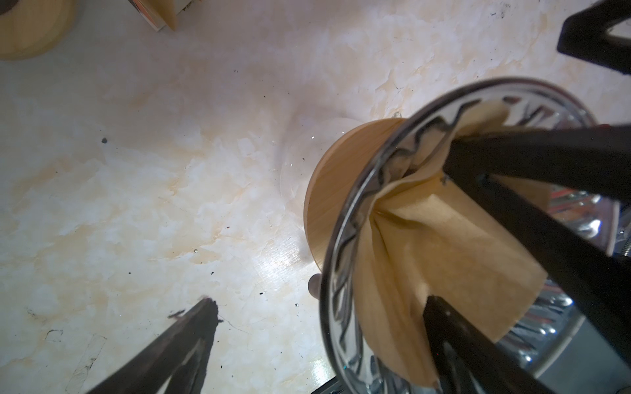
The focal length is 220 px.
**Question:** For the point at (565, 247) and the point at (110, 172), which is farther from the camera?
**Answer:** point at (110, 172)

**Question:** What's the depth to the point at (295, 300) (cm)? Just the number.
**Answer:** 25.6

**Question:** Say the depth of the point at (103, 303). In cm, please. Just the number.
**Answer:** 21.1

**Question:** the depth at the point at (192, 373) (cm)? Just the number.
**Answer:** 8.0

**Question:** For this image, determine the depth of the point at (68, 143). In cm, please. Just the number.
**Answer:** 18.3

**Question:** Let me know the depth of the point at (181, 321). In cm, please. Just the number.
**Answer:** 7.6

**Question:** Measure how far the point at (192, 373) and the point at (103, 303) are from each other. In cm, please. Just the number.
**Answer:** 21.0

